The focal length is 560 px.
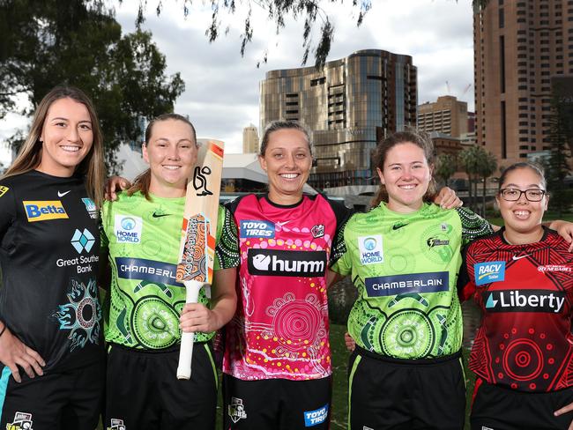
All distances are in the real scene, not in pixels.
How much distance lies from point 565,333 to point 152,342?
71.2 inches

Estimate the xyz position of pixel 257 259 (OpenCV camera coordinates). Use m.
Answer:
(-0.14, 0.21, 2.66)

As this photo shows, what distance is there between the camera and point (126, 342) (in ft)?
7.98

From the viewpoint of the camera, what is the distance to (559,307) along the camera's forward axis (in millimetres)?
2439

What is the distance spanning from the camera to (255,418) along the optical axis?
257cm

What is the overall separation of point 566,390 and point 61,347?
2149mm

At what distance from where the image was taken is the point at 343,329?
823cm

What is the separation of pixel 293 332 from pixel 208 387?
1.54ft

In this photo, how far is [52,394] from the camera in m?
2.26

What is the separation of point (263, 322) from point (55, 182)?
3.69 feet

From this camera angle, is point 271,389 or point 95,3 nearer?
point 271,389

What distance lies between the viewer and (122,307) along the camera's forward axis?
2459 millimetres

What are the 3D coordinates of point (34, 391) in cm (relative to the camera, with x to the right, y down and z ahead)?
(-101, 71, 224)

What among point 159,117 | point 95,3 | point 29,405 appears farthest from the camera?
point 95,3

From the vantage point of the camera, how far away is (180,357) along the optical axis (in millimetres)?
2186

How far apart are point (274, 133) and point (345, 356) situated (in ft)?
14.4

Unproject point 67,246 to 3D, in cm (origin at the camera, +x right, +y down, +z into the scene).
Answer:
(-92, 13, 236)

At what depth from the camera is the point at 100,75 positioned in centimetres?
1420

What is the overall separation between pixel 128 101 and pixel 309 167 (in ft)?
45.3

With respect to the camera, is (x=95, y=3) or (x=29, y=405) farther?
(x=95, y=3)

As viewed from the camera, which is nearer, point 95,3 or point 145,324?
point 145,324

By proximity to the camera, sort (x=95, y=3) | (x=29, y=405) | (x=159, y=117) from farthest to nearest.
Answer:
1. (x=95, y=3)
2. (x=159, y=117)
3. (x=29, y=405)

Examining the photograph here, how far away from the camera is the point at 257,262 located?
105 inches
